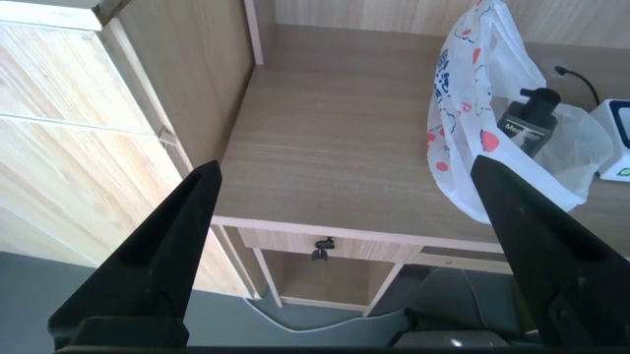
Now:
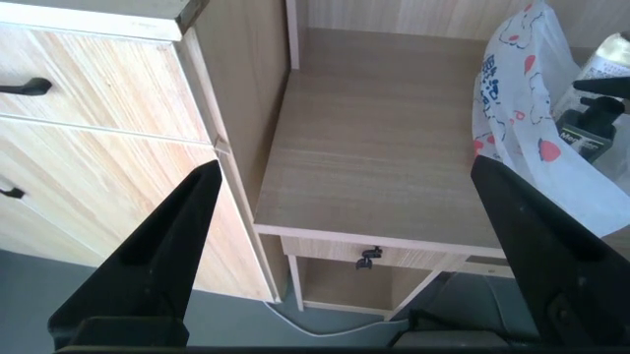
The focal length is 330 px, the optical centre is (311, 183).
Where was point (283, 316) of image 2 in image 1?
[263, 312]
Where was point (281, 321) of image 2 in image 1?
[261, 317]
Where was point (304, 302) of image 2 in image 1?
[282, 298]
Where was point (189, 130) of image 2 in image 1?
[131, 121]
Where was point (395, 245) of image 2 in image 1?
[349, 236]
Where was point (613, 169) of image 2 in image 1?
[563, 161]
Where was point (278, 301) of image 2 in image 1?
[257, 297]
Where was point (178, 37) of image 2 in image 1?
[98, 27]
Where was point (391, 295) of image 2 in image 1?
[368, 290]
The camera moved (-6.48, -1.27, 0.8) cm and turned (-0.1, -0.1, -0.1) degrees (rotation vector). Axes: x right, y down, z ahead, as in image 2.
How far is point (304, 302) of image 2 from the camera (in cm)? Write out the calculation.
Same point in image 1: (282, 298)
Lens distortion: small
Without the rotation = (282, 298) rotated by (0.1, 0.1, 0.1) degrees = (282, 297)
Parallax in x = 282 − 304 = -22 px
Pixels from centre = 282 − 311 = -29 px
Depth = (focal length × move right − pixels from centre × move ahead) ÷ parallax = (330 × (-6.48) − (-29) × 0.8) ÷ (-22) = (-2138.4 − (-23.2)) ÷ (-22) = -2115.2 ÷ (-22) = 96.1 cm
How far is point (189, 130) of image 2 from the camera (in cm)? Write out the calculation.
Same point in image 1: (131, 121)
Lens distortion: small
Without the rotation = (131, 121) rotated by (0.1, 0.1, 0.1) degrees = (132, 120)
Parallax in x = 132 − 189 = -57 px
Pixels from centre = 132 − 311 = -179 px
Depth = (focal length × move right − pixels from centre × move ahead) ÷ parallax = (330 × (-6.48) − (-179) × 0.8) ÷ (-57) = (-2138.4 − (-143.2)) ÷ (-57) = -1995.2 ÷ (-57) = 35.0 cm
